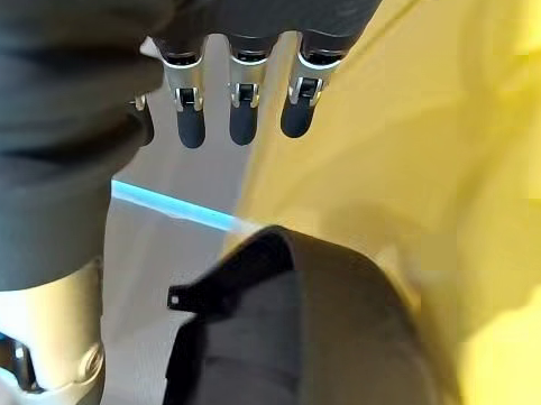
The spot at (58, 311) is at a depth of 75 millimeters.
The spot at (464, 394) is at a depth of 137 millimeters.
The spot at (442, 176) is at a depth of 180 millimeters.
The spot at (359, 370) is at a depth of 115 millimeters.
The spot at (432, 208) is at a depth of 180 millimeters.
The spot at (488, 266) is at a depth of 145 millimeters.
